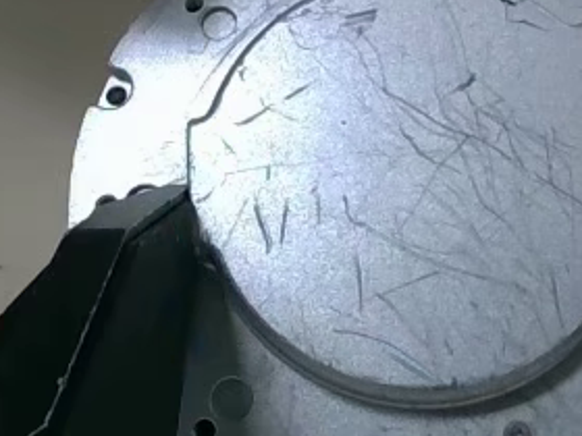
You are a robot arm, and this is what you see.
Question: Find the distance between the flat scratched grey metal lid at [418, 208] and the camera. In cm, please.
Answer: The camera is 9 centimeters from the flat scratched grey metal lid at [418, 208].

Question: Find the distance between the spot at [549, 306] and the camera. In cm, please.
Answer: The camera is 9 centimeters from the spot at [549, 306].

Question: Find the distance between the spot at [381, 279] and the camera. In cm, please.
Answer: The camera is 9 centimeters from the spot at [381, 279].

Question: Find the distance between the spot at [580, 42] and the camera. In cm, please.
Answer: The camera is 10 centimeters from the spot at [580, 42].

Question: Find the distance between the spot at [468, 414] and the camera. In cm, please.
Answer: The camera is 9 centimeters from the spot at [468, 414].

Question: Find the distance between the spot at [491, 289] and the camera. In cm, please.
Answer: The camera is 9 centimeters from the spot at [491, 289].

